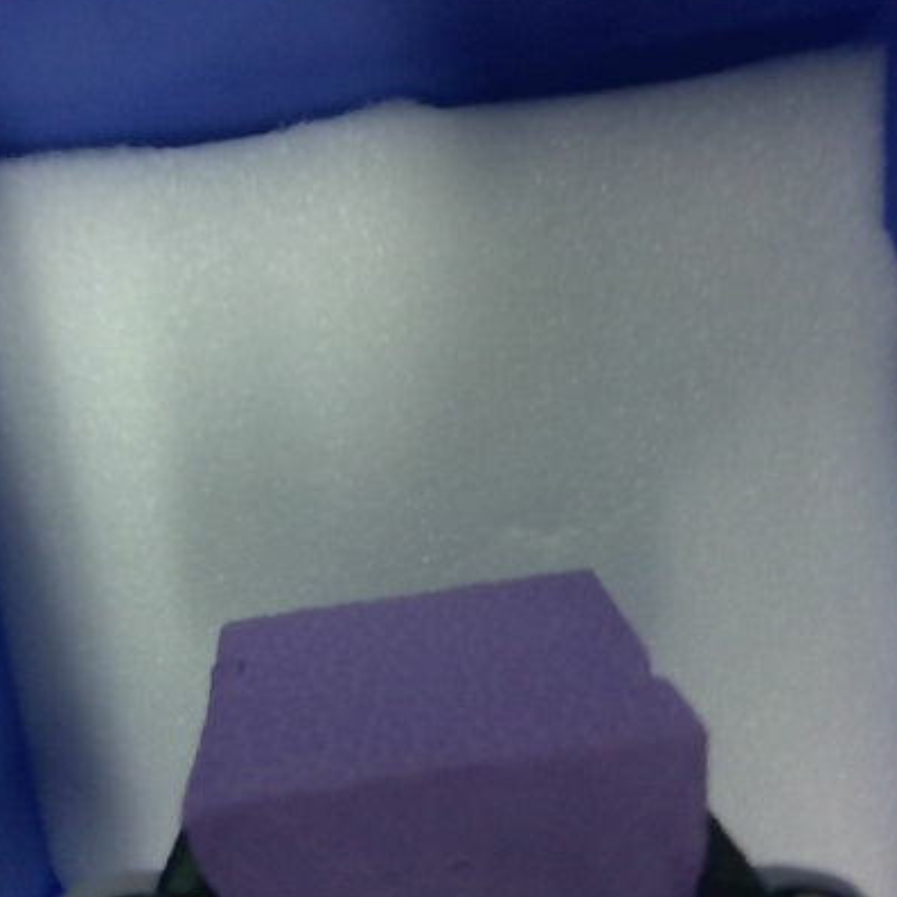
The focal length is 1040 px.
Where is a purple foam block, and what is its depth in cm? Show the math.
Location: (451, 780)
Opposite edges: (192, 775), (704, 775)
Span in pixels = 704 - 192 = 512 px
True span ≈ 5.5 cm
Distance = focal length × true span / span in pixels = 1040 × 5.5 / 512 = 11.2 cm
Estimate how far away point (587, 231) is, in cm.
18.3
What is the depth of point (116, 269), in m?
0.183
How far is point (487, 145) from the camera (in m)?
0.181
